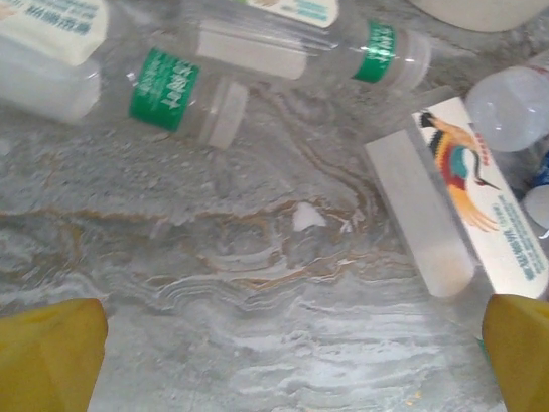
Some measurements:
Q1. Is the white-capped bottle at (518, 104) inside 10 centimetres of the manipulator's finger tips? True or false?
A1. False.

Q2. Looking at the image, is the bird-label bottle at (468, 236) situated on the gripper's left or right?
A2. Right!

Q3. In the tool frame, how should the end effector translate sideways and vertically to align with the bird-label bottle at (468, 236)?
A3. Right 9.4 centimetres; down 5.0 centimetres.

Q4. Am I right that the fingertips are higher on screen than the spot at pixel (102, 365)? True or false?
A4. True.

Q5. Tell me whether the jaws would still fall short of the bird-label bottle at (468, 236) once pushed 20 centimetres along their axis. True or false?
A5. False.

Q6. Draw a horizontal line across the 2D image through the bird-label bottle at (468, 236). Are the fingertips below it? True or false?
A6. True.

